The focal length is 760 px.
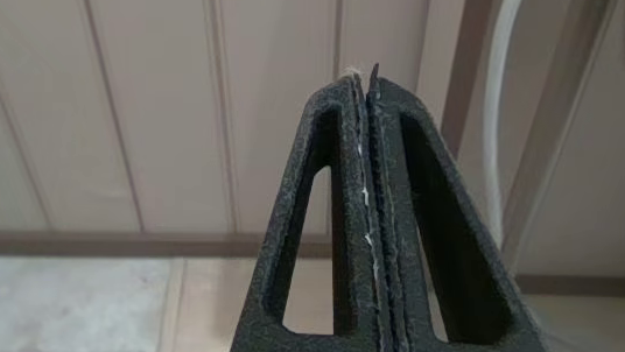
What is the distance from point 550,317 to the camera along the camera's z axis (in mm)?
963

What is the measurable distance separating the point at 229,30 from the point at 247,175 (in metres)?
0.22

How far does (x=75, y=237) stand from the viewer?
98.0cm

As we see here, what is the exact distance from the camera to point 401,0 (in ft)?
2.33

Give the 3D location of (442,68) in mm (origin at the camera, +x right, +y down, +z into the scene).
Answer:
(115, -96, 671)

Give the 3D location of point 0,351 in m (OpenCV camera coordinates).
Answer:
(-0.369, 0.207, 0.904)

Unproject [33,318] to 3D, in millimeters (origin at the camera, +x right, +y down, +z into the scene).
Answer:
(-341, 174, 932)

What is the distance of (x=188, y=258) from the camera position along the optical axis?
998 millimetres

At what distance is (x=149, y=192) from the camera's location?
92.0 cm

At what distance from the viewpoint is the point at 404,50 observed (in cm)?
75.9

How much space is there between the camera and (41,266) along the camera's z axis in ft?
3.21

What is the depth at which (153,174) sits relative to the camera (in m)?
0.89

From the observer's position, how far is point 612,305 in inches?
38.21

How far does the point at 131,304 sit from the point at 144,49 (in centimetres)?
35.3
